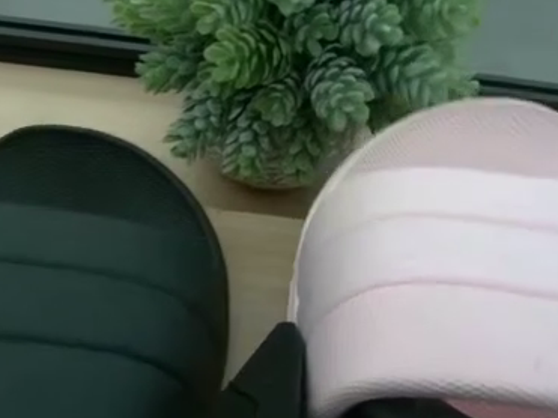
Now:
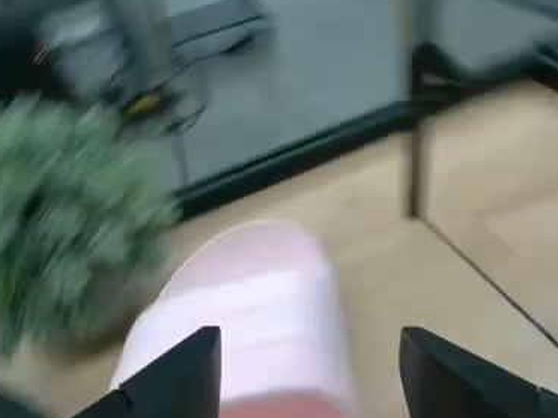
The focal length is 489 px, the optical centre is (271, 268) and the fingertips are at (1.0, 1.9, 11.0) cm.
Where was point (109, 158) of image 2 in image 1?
out of view
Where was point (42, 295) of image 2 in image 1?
[279, 103]
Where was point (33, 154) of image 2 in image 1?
out of view
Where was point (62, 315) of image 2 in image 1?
[283, 139]
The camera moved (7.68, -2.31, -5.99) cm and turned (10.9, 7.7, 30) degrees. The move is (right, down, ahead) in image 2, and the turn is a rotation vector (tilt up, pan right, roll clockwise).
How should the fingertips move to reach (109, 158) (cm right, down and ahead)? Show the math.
In image 1: out of view, so can't triangulate
Depth ≈ 24.9 cm
Right of the camera = (x - centre x) · depth / focal length = (109 - 271) · 24.9 / 489 = -8.2 cm
Down from the camera = (y - centre y) · depth / focal length = (158 - 268) · 24.9 / 489 = -5.6 cm
Offset = (right, down, depth) - fingertips = (-8.2, -5.6, 24.9) - (1.0, 1.9, 11.0) = (-9.2, -7.5, 13.9) cm
If I closed now, would that point be between the fingertips? no
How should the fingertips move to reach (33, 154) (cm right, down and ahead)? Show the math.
In image 1: out of view, so can't triangulate
Depth ≈ 23.2 cm
Right of the camera = (x - centre x) · depth / focal length = (33 - 271) · 23.2 / 489 = -11.3 cm
Down from the camera = (y - centre y) · depth / focal length = (154 - 268) · 23.2 / 489 = -5.4 cm
Offset = (right, down, depth) - fingertips = (-11.3, -5.4, 23.2) - (1.0, 1.9, 11.0) = (-12.3, -7.3, 12.2) cm
If I closed now, would that point be between the fingertips? no
